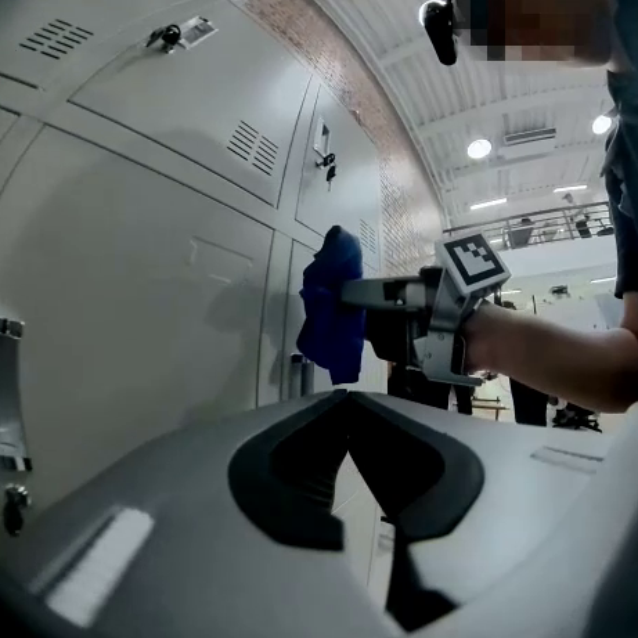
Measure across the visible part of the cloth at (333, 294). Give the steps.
Physical size: about 15.7 cm
Edge pixels: (329, 371), (337, 226)
Apparent size = sqrt((337 - 329)^2 + (371 - 226)^2) = 145 px
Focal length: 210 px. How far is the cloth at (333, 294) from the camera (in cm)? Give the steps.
Distance = focal length * physical size / apparent size = 210 * 15.7 / 145 = 22.7 cm
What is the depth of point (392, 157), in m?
2.292
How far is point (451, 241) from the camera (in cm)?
20.6
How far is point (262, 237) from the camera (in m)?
0.227
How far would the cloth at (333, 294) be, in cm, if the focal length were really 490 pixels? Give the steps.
Distance = focal length * physical size / apparent size = 490 * 15.7 / 145 = 53.1 cm
